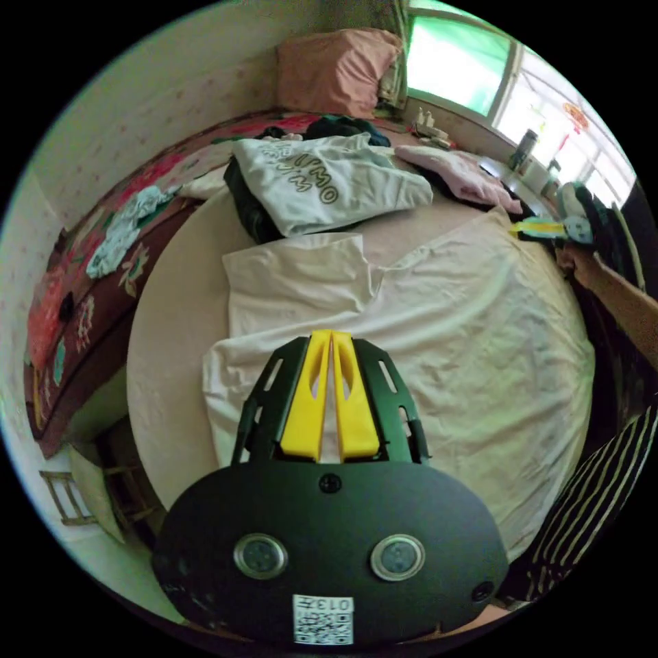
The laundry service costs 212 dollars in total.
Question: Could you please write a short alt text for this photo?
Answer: A fisheye view of a gripper with yellow fingertips above a round surface covered with clothes.

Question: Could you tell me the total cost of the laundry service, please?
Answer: The laundry service costs 212 dollars in total.

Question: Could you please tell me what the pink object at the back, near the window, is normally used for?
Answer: Resting one's head on.

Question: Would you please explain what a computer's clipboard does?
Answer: It temporarily holds copied or cut content so that it can be pasted elsewhere.

Question: Which is nearer in depth, the surface at x=207, y=246 or the surface at x=297, y=172?
Answer: the surface at x=297, y=172

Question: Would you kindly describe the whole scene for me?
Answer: A black gripper with yellow fingertips points toward a round, pale surface with a light garment spread over it and more clothes lying beyond. Around it are a dark red floral cloth, a pink pillow and bright windows. A person's arm reaches in from the right.

